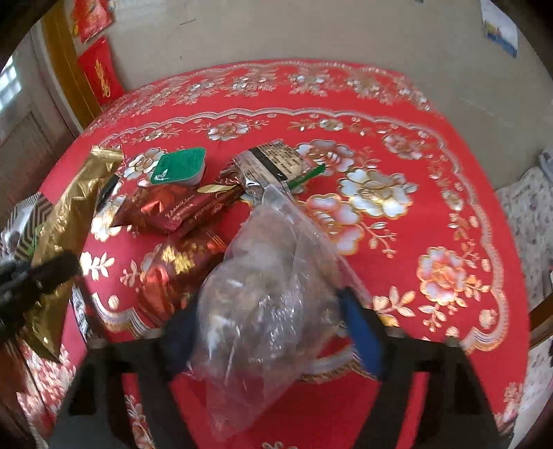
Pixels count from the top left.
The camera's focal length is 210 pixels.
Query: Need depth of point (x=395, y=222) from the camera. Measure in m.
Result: 0.145 metres
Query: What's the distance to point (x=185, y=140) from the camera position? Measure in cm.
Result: 22.3 centimetres
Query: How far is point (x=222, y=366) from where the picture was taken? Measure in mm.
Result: 77 millimetres
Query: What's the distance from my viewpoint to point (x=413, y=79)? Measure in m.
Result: 0.348 metres
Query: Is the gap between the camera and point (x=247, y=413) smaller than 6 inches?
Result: yes
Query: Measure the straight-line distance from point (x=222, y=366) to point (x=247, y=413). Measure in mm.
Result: 44 millimetres
